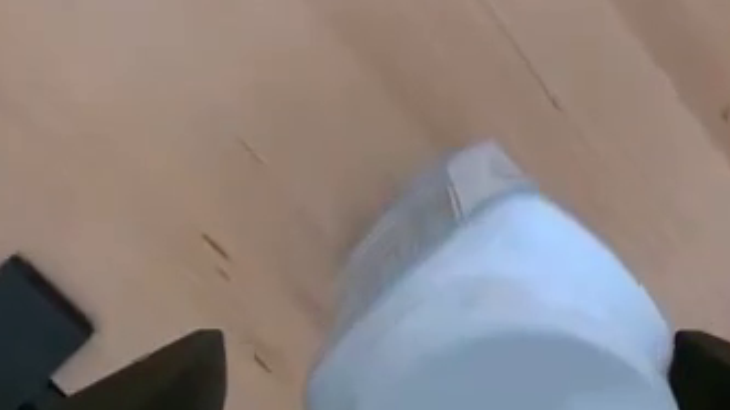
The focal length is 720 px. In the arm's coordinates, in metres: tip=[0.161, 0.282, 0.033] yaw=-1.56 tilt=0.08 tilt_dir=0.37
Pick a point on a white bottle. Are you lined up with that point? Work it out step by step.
White bottle: pixel (494, 408)
Where the gripper would land: (458, 355)
Error right in the image ≈ 0.002 m
Error up in the image ≈ 0.008 m (as if seen from straight overhead; perspective puts the point's pixel below the landing spot)
Image right, in the arm's axes = (cos(yaw), sin(yaw)) = (cos(-1.56), sin(-1.56)) = (0.011, -1.000)
Image up, in the arm's axes = (-sin(yaw), cos(yaw)) = (1.000, 0.011)
Move = error right · image right + error up · image up = 0.002 · (0.011, -1.000) + 0.008 · (1.000, 0.011) = (0.008, -0.002) m
New position = tip + move = (0.161, 0.282) + (0.008, -0.002) = (0.169, 0.280) m
Length of the move = √(0.008² + (-0.002)²) = 0.008 m
Lined up (within 0.02 m)? 0.008 < 0.02, so yes
